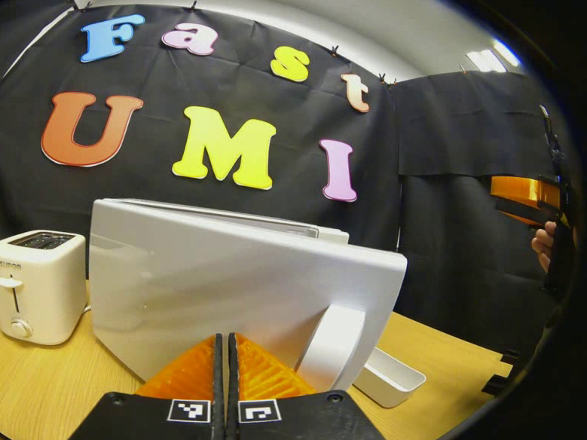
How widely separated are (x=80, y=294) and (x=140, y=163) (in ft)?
1.535

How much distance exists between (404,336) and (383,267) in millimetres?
552

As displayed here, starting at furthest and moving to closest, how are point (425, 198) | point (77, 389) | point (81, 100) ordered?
point (425, 198) > point (81, 100) > point (77, 389)

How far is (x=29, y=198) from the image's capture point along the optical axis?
36.2 centimetres

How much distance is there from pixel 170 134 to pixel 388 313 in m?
0.760

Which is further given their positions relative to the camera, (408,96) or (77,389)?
(408,96)

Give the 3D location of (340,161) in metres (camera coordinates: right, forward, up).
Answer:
(0.206, 0.981, 0.275)

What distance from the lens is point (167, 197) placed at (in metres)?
0.636

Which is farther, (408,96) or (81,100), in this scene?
(408,96)

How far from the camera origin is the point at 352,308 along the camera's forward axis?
0.130 m

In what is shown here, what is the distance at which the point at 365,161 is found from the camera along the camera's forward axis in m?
1.067

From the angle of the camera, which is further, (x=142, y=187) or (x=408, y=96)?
(x=408, y=96)

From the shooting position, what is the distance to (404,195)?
1.160m

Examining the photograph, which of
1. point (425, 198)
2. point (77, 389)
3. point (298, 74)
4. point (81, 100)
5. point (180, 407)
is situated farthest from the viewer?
point (425, 198)

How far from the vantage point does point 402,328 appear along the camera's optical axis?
56.4cm

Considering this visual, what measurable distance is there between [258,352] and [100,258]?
0.206m

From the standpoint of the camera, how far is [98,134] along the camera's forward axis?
49.6cm

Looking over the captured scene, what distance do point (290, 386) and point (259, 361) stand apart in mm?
28

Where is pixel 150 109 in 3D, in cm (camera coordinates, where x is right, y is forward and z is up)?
(-42.3, 59.4, 41.6)

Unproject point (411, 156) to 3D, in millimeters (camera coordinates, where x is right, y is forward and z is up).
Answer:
(639, 1128, 375)

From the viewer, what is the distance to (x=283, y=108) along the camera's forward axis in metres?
0.862

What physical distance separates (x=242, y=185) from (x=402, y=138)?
0.969 meters

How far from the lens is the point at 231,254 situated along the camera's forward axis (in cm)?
14.8
